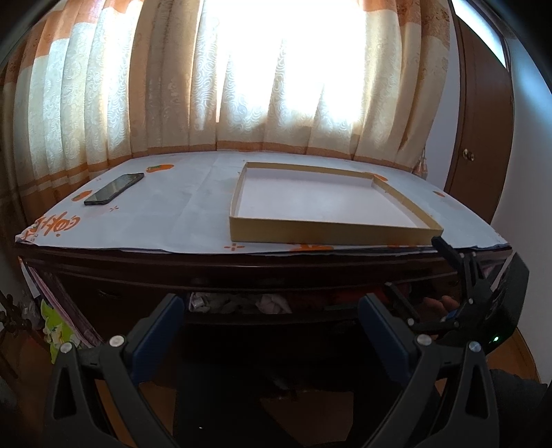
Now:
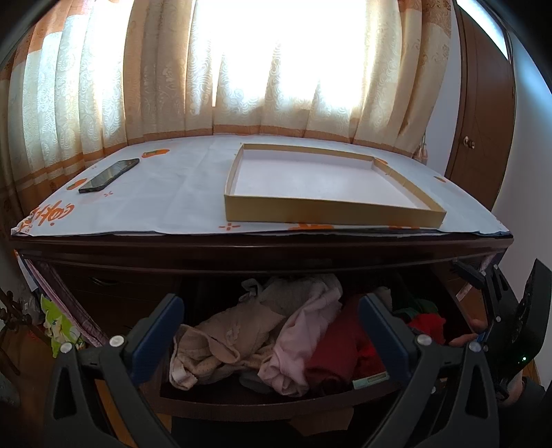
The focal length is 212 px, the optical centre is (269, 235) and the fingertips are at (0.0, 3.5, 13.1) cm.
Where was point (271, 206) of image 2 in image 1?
[274, 228]
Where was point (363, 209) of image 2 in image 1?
[362, 229]
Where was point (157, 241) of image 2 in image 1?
[163, 259]
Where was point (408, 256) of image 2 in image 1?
[406, 273]
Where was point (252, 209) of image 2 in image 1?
[255, 230]
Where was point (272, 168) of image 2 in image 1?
[275, 188]
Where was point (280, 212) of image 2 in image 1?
[283, 233]
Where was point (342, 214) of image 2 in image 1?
[342, 235]
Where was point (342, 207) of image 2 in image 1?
[342, 229]
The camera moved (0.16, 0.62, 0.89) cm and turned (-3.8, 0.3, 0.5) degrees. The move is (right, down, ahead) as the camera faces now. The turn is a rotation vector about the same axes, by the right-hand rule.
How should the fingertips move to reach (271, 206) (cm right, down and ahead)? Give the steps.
In image 1: (274, 228)
Lens distortion: small
Without the rotation = (274, 228) rotated by (3.8, -0.3, -0.5) degrees = (273, 214)
Parallax in y = 214 - 206 = 8 px, too small to triangulate
Depth ≈ 19.3 cm
Right of the camera = (x - centre x) · depth / focal length = (271 - 269) · 19.3 / 212 = 0.2 cm
Down from the camera = (y - centre y) · depth / focal length = (206 - 235) · 19.3 / 212 = -2.6 cm
Offset = (right, down, depth) - fingertips = (0.2, -2.6, 19.3) - (0.0, 3.5, 13.1) = (0.2, -6.1, 6.2) cm
Is that point where the fingertips would close? no
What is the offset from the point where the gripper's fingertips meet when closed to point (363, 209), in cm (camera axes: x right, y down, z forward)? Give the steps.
In image 1: (362, 229)
Lens distortion: small
Without the rotation = (362, 229) rotated by (3.8, -0.3, -0.5) degrees = (361, 214)
Parallax in y = 214 - 209 = 5 px, too small to triangulate
Depth ≈ 19.5 cm
Right of the camera ≈ 9.4 cm
Down from the camera ≈ -2.6 cm
Offset = (right, down, depth) - fingertips = (9.4, -2.6, 19.5) - (0.0, 3.5, 13.1) = (9.4, -6.1, 6.4) cm
Is that point where the fingertips would close? no
